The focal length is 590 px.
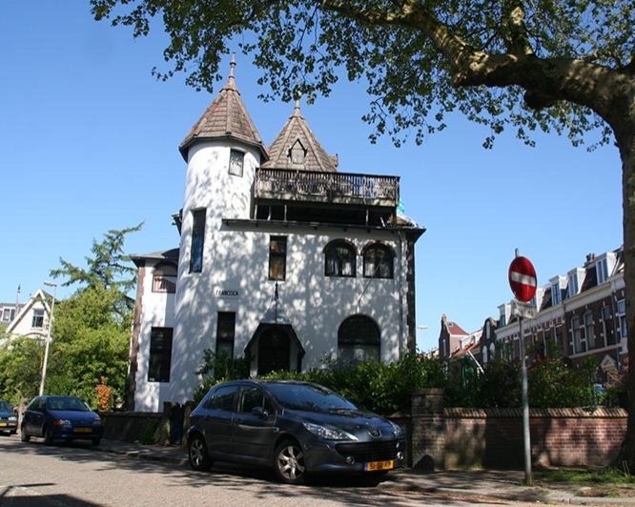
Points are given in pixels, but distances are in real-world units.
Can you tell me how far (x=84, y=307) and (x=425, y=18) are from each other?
3292 centimetres

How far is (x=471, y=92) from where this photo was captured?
17.1 metres

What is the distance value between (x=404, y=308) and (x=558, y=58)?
14.8 metres

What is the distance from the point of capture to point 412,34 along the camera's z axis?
1535cm

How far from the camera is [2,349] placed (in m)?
49.1

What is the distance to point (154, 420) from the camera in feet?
62.4

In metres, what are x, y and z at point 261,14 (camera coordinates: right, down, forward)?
(-1.34, -5.74, 14.20)

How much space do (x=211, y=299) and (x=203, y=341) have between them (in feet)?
5.47

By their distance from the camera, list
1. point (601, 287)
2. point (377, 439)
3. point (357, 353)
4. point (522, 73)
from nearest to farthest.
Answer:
1. point (377, 439)
2. point (522, 73)
3. point (357, 353)
4. point (601, 287)

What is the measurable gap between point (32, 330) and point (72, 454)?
5454 cm

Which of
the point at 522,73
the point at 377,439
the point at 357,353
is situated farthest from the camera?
the point at 357,353

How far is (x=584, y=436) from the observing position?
11.4m

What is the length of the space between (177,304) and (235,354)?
3193 mm

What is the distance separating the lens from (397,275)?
24.2m

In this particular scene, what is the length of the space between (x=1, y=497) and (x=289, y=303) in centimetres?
1670

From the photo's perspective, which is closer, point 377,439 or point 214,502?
point 214,502

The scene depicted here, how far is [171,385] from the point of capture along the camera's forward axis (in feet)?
76.0

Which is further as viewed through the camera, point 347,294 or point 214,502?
point 347,294

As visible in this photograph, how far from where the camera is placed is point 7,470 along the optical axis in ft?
33.5

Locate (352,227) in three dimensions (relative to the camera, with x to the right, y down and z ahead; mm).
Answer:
(1429, -1077, 24266)

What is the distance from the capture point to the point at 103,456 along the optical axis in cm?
1415

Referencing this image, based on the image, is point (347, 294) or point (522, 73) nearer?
point (522, 73)

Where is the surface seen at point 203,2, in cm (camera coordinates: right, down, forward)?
(-258, -569, 1338)
